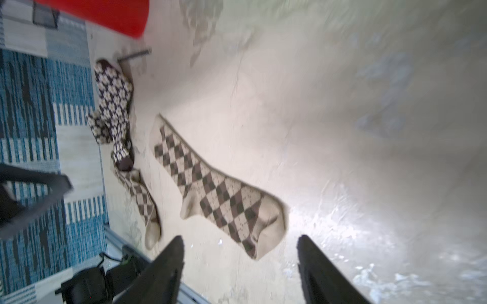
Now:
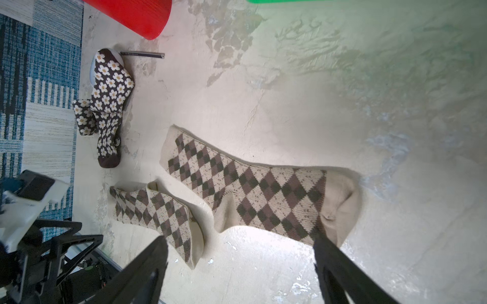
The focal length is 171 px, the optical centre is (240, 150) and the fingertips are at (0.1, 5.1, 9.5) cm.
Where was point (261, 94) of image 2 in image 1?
[240, 58]
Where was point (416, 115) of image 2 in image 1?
[416, 22]
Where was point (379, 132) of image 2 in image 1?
[372, 59]
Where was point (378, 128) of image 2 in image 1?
[370, 55]
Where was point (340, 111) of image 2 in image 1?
[323, 50]
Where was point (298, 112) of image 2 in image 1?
[279, 67]
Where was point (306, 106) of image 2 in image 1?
[286, 56]
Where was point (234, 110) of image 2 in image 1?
[218, 83]
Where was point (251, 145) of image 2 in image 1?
[238, 114]
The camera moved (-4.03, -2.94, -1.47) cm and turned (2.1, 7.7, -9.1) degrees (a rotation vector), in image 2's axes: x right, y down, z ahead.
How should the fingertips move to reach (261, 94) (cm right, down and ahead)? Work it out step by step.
Same point in image 1: (240, 58)
Lens distortion: small
Without the rotation = (240, 58) rotated by (-2.1, -7.7, 9.1) degrees = (231, 65)
Disparity in x = 231 - 261 = -30 px
Pixels from centre = 231 - 240 = -9 px
Depth = (focal length * move right - pixels from centre * move ahead) / disparity = (171 * (-4.03) - (-9) * (-1.47)) / (-30) = (-689.13 - 13.23) / (-30) = -702.36 / (-30) = 23.4 cm
Right of the camera ~ 2.9 cm
Down from the camera ~ -7.2 cm
Offset = (right, down, depth) - fingertips = (2.9, -7.2, 23.4) - (0.1, 5.1, 9.5) = (2.8, -12.3, 13.9) cm
Would closing now pinch that exact spot? no
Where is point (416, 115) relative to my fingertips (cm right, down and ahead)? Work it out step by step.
Same point in image 1: (416, 22)
Lens distortion: small, but non-square pixels can throw off triangulation
Depth ~ 15.2 cm
Right of the camera = (x - centre x) * depth / focal length = (416 - 240) * 15.2 / 171 = 15.6 cm
Down from the camera = (y - centre y) * depth / focal length = (115 - 150) * 15.2 / 171 = -3.1 cm
Offset = (right, down, depth) - fingertips = (15.6, -3.1, 15.2) - (0.1, 5.1, 9.5) = (15.5, -8.2, 5.7) cm
Would closing now pinch that exact spot? no
